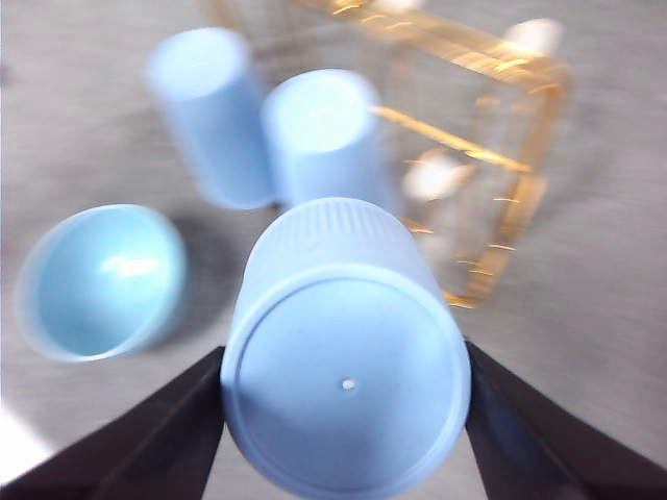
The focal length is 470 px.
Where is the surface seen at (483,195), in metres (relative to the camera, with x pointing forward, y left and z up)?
(0.384, -0.115, 0.044)

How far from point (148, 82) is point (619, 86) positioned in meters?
0.453

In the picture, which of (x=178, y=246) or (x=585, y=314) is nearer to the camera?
(x=585, y=314)

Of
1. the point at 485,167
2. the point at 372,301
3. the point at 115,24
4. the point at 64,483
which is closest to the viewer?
the point at 64,483

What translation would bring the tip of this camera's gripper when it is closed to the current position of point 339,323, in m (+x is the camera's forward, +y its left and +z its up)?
(-0.021, 0.002, 0.013)

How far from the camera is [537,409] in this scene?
8.7 centimetres

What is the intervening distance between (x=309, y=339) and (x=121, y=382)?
331mm

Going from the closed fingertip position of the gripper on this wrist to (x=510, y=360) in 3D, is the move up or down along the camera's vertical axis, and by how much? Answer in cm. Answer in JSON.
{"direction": "down", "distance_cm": 5.0}

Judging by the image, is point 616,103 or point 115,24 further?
point 115,24

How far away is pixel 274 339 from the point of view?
0.336 ft

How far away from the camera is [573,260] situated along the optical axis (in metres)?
0.351

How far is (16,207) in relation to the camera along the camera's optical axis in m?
0.464

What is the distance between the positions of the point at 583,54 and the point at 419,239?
0.227 m

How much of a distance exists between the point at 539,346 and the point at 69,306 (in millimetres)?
360

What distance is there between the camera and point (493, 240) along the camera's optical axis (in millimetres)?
368

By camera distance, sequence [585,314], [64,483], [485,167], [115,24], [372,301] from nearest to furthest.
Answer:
1. [64,483]
2. [372,301]
3. [585,314]
4. [485,167]
5. [115,24]

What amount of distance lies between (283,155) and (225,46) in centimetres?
8.5

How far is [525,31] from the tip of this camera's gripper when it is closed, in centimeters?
22.4

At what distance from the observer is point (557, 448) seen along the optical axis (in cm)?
7.5

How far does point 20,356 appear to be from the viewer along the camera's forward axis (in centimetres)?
39.9

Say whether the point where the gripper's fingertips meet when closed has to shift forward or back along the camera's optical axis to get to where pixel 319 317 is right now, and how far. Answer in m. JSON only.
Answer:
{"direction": "back", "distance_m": 0.022}

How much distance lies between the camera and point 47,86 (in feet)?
1.714

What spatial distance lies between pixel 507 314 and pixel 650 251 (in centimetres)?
11.4

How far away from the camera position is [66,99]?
0.510 m

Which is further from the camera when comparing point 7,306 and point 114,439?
point 7,306

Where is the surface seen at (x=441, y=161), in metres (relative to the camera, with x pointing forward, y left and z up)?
(0.237, -0.050, 0.044)

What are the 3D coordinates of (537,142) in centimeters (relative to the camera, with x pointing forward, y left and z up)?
(39.6, -16.4, 8.9)
